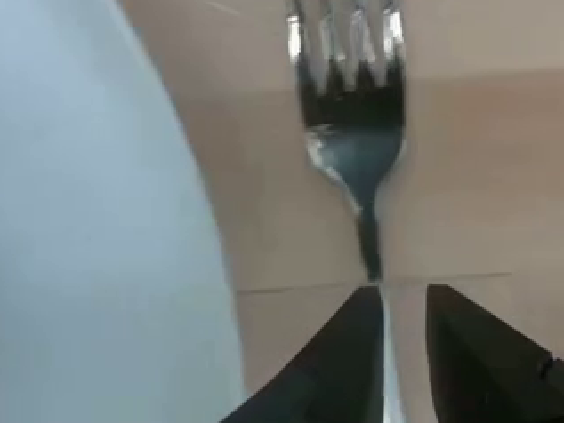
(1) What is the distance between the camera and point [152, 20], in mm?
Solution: 118 mm
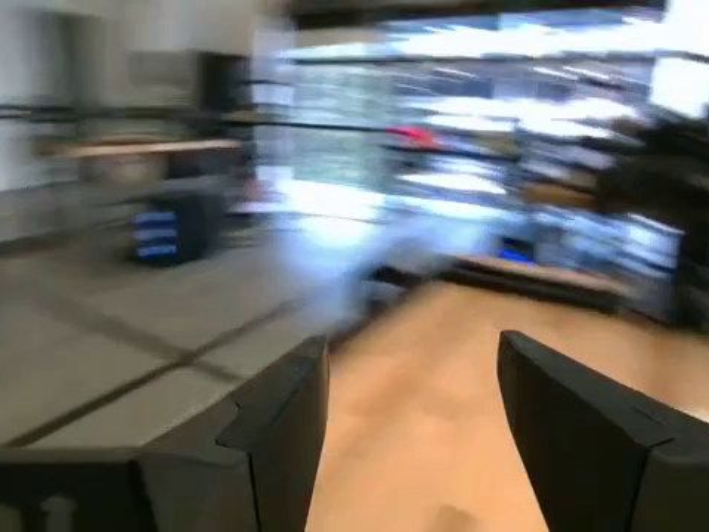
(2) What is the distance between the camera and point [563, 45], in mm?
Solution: 3432 mm
